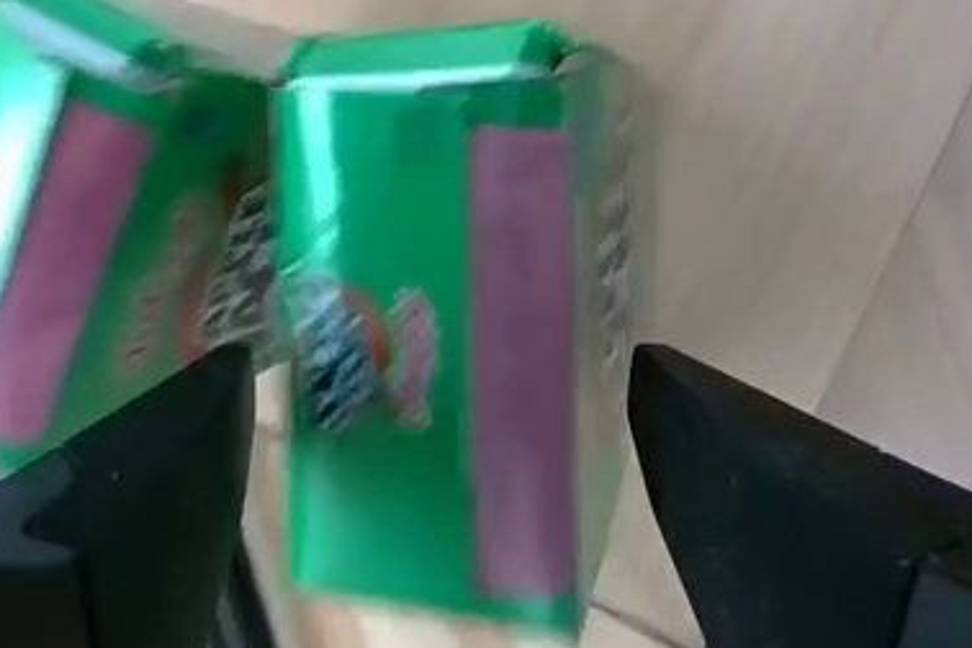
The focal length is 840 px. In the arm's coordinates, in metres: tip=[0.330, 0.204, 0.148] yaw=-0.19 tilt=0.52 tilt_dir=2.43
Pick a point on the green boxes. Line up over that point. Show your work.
Green boxes: at (438, 325)
Spot straight below the gripper: (455, 385)
Error right in the image ≈ 0.001 m
Error up in the image ≈ 0.009 m
Image right, in the arm's axes = (cos(yaw), sin(yaw)) = (cos(-0.19), sin(-0.19)) = (0.982, -0.189)
Image up, in the arm's axes = (-sin(yaw), cos(yaw)) = (0.189, 0.982)
Move = error right × image right + error up × image up = 0.001 × (0.982, -0.189) + 0.009 × (0.189, 0.982) = (0.003, 0.009) m
Target = tip + move = (0.330, 0.204) + (0.003, 0.009) = (0.333, 0.213) m
Distance to move = √(0.003² + 0.009²) = 0.009 m
Lined up to begin with (within 0.02 m)? 0.009 < 0.02, so yes
